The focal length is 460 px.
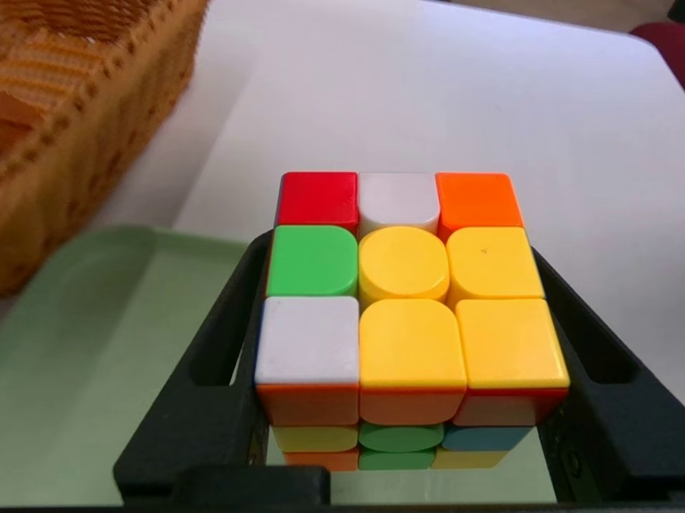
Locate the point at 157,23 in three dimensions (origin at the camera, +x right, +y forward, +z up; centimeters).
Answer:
(-9.4, 23.6, 11.9)

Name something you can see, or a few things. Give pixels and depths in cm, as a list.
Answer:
- cube (407,306): 9.2 cm

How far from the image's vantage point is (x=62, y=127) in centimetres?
17.9

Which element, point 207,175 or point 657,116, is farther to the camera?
point 657,116

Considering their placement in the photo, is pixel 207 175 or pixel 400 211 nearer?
pixel 400 211

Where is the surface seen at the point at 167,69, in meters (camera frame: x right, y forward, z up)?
(-0.103, 0.273, 0.110)

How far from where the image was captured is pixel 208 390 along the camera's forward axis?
0.08m

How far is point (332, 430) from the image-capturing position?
10.1 centimetres

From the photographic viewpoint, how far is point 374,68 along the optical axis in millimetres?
398

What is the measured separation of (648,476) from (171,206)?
26.2 centimetres

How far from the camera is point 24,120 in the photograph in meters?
0.24

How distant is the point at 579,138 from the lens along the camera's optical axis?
35.4 cm

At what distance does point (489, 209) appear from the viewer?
0.11m

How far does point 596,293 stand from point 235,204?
0.22m

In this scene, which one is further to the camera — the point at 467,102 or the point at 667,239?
the point at 467,102

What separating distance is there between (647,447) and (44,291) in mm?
244

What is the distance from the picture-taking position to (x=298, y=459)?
118mm

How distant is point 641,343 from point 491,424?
0.19 metres
